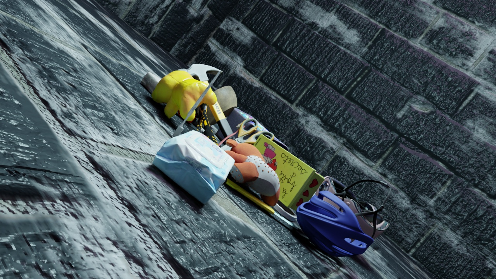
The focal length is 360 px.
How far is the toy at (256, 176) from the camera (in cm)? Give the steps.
Edges: (225, 151), (279, 196)
Real span across the view ~ 16.9 cm
Span in pixels = sqrt((279 - 225)**2 + (196 - 151)**2) = 70 px
Distance from the camera = focal length * real span / span in pixels = 360 * 16.9 / 70 = 86.9 cm
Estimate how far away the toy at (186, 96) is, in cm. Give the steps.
Edges: (164, 114), (207, 83)
Real span across the view ~ 13.9 cm
Span in pixels = sqrt((207 - 164)**2 + (114 - 83)**2) = 53 px
Distance from the camera = focal length * real span / span in pixels = 360 * 13.9 / 53 = 94.4 cm
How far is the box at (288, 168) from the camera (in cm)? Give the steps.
Edges: (253, 145), (317, 189)
Real span across the view ~ 21.4 cm
Span in pixels = sqrt((317 - 253)**2 + (189 - 145)**2) = 78 px
Distance from the camera = focal length * real span / span in pixels = 360 * 21.4 / 78 = 98.8 cm
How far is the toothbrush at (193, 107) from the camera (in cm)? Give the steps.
Edges: (221, 70), (174, 136)
Real span across the view ~ 17.7 cm
Span in pixels = sqrt((221 - 174)**2 + (136 - 70)**2) = 81 px
Distance from the camera = focal length * real span / span in pixels = 360 * 17.7 / 81 = 78.7 cm
